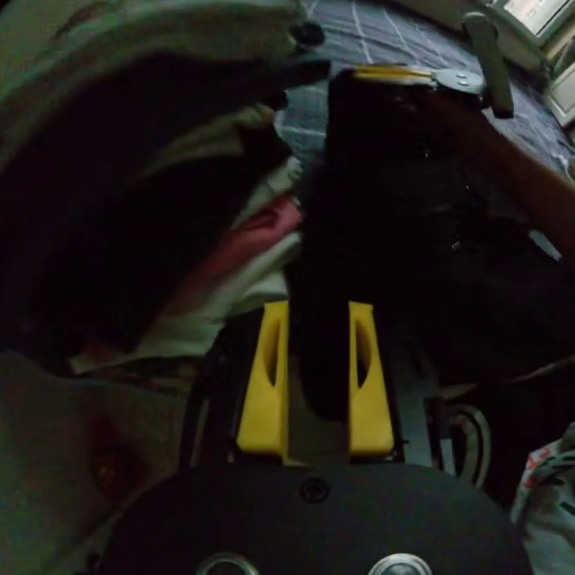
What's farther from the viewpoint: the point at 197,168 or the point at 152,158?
point at 197,168
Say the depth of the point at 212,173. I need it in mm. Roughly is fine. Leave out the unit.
225
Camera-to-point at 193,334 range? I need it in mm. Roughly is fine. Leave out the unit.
300
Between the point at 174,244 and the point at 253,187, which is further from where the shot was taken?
point at 253,187
